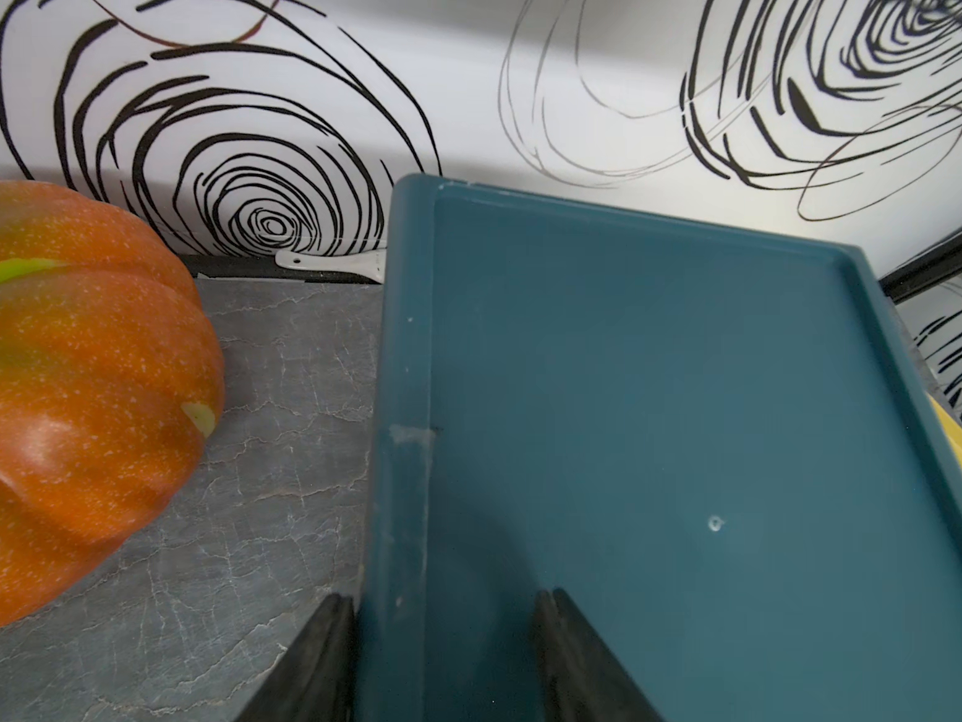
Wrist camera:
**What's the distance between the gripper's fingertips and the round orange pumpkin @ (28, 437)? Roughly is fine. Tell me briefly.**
Close to 0.19 meters.

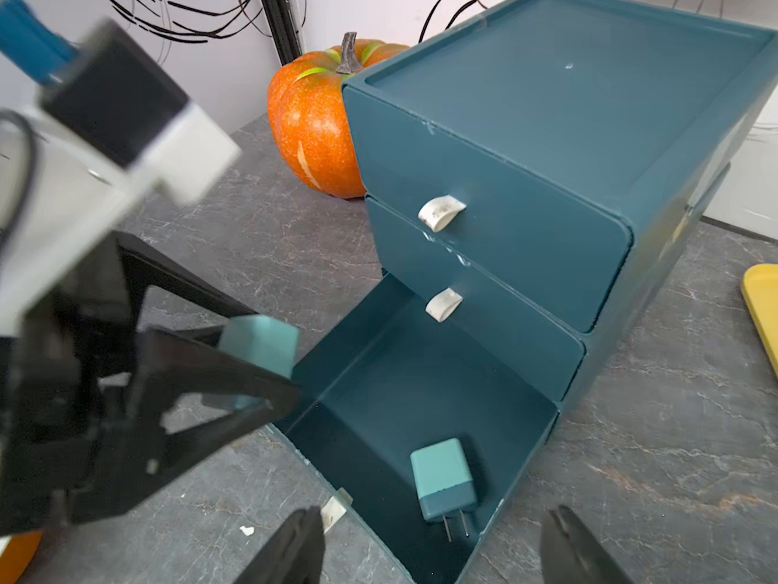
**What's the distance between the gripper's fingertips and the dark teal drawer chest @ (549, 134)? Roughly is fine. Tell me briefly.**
Close to 0.16 meters.

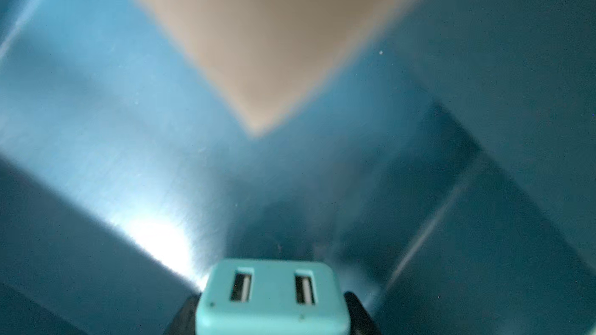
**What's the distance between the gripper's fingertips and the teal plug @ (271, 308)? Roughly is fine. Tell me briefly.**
Close to 0.03 meters.

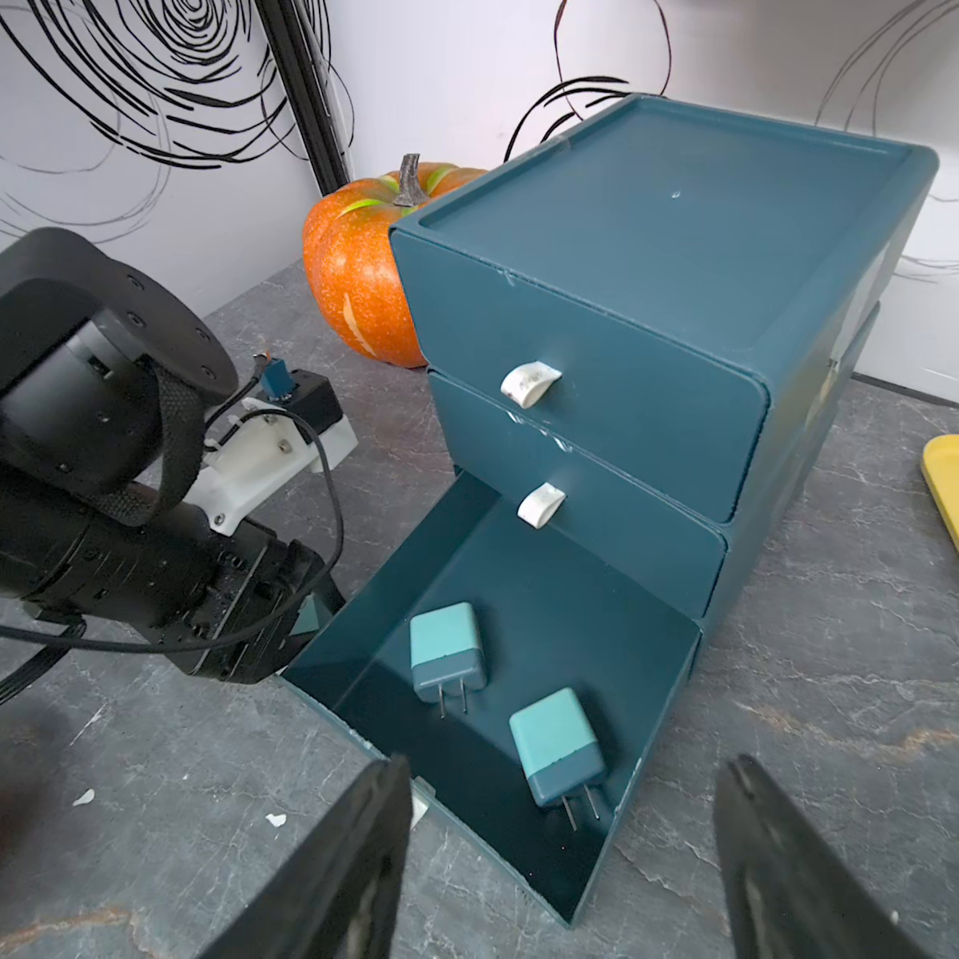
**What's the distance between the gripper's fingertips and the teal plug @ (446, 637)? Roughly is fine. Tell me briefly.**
Close to 0.25 meters.

